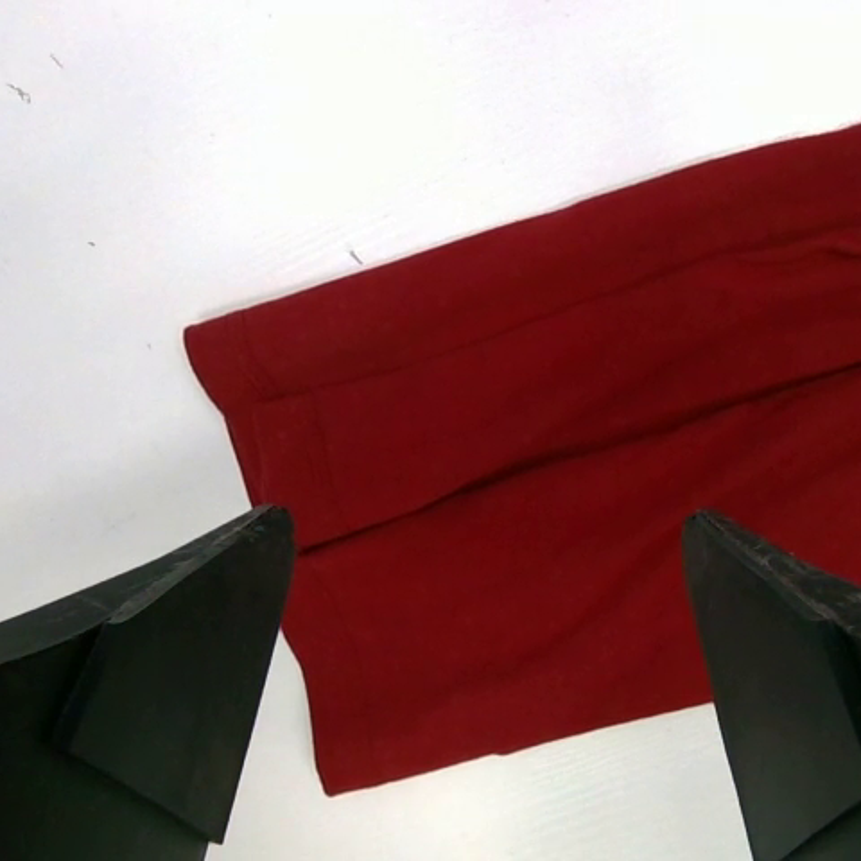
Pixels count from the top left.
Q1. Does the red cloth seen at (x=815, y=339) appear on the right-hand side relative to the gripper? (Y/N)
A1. Y.

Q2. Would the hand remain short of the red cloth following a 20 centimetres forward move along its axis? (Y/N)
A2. N.

